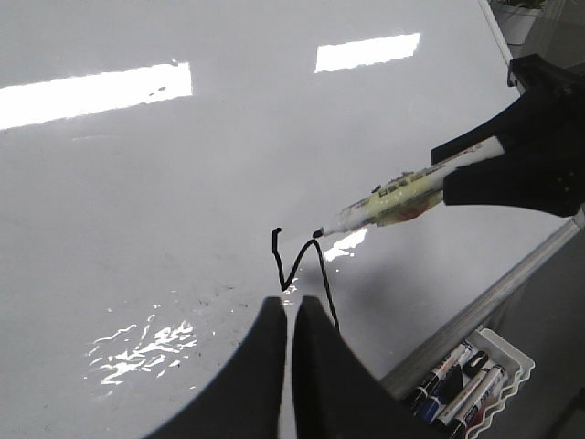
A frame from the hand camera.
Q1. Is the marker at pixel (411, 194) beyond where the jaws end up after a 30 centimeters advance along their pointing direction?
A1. No

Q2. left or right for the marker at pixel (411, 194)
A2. Pretty sure it's right.

